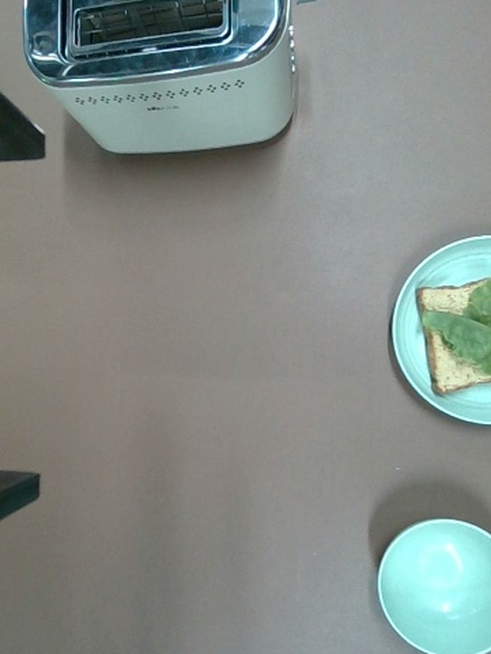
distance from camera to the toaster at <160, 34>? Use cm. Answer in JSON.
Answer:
{"estimate_cm": 52}
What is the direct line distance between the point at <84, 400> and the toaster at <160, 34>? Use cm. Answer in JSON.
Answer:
{"estimate_cm": 41}
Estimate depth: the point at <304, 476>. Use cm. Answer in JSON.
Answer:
{"estimate_cm": 60}
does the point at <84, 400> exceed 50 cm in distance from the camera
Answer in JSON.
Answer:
{"estimate": true}
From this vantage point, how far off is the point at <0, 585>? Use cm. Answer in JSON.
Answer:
{"estimate_cm": 63}
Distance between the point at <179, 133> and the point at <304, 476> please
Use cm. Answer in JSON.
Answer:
{"estimate_cm": 41}
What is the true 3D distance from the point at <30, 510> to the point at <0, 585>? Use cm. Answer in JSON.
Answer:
{"estimate_cm": 10}
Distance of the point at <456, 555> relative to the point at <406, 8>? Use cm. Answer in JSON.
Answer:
{"estimate_cm": 61}
